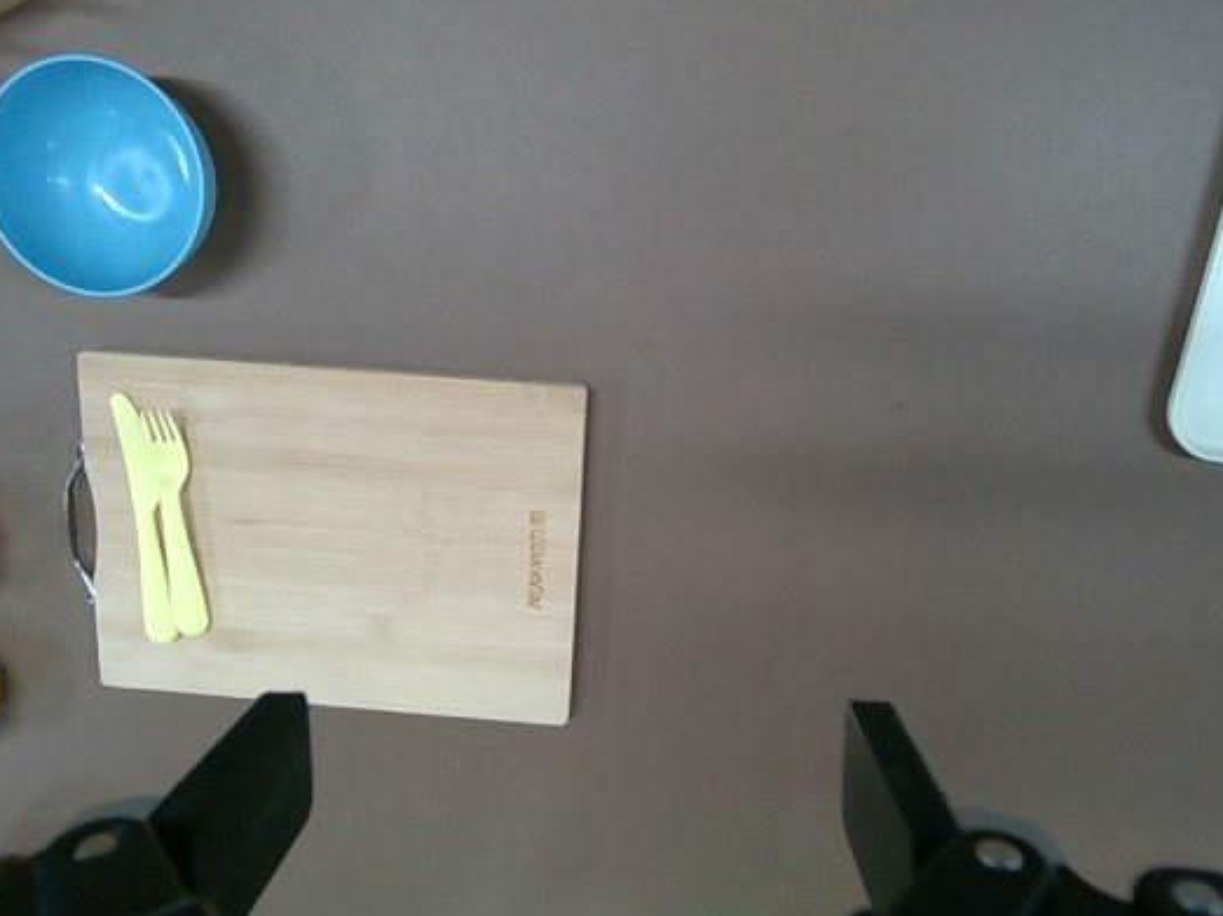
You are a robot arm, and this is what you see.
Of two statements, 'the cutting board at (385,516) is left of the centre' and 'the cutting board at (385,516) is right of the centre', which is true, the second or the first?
The first
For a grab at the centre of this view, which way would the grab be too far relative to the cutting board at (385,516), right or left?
Right
